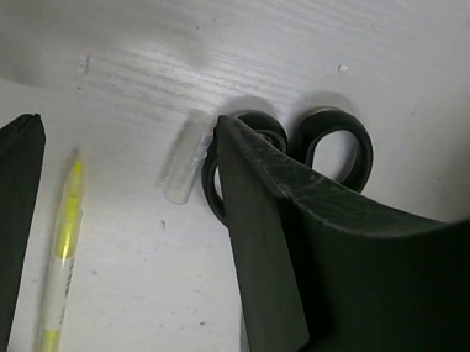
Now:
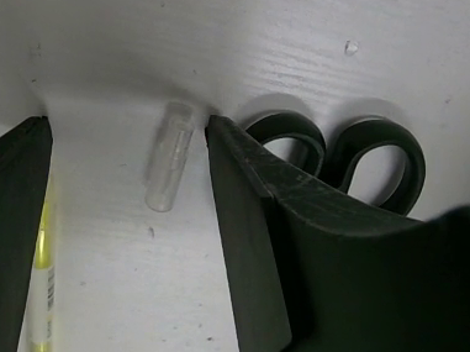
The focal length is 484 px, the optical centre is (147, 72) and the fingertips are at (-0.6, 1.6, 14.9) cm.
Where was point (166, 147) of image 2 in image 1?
[187, 148]
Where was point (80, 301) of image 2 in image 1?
[90, 290]
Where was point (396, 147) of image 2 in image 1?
[348, 132]
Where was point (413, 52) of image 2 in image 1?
[385, 70]
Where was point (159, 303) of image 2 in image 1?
[162, 290]
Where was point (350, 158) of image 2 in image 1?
[309, 143]
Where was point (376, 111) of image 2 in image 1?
[332, 103]
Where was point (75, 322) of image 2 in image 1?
[83, 310]
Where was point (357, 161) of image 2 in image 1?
[315, 145]
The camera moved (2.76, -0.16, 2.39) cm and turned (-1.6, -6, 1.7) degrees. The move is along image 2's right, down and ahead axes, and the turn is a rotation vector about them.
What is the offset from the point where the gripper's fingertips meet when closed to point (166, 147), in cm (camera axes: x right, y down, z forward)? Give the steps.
In image 1: (187, 148)
Lens distortion: small
Corrected for the turn = (187, 148) rotated by (1.6, 6, -1.7) degrees = (240, 133)
Shift in x = 240 - 166 = 74 px
Pixels from centre = 240 - 147 = 93 px
Depth = (focal length * move right - pixels from centre * move ahead) / shift = (484 * 2.76 - 93 * 2.39) / 74 = (1335.84 - 222.27) / 74 = 1113.57 / 74 = 15.0 cm
Right of the camera = (x - centre x) * depth / focal length = (166 - 147) * 15.0 / 484 = 0.6 cm
Down from the camera = (y - centre y) * depth / focal length = (147 - 72) * 15.0 / 484 = 2.3 cm
Offset = (right, down, depth) - fingertips = (0.6, 2.3, 15.0) - (-0.6, 1.6, 14.9) = (1.2, 0.7, 0.1) cm
Would closing now pinch that exact spot? yes
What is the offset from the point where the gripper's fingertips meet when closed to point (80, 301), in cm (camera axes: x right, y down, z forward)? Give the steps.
In image 1: (90, 290)
Lens distortion: small
Corrected for the turn = (90, 290) rotated by (1.6, 6, -1.7) degrees = (147, 273)
Shift in x = 147 - 80 = 67 px
Pixels from centre = 147 - 147 = 0 px
Depth = (focal length * move right - pixels from centre * move ahead) / shift = (484 * 2.76 - 0 * 2.39) / 67 = (1335.84 - 0) / 67 = 1335.84 / 67 = 19.9 cm
Right of the camera = (x - centre x) * depth / focal length = (80 - 147) * 19.9 / 484 = -2.8 cm
Down from the camera = (y - centre y) * depth / focal length = (301 - 72) * 19.9 / 484 = 9.4 cm
Offset = (right, down, depth) - fingertips = (-2.8, 9.4, 19.9) - (-0.6, 1.6, 14.9) = (-2.2, 7.8, 5.0) cm
Would closing now pinch that exact spot? no
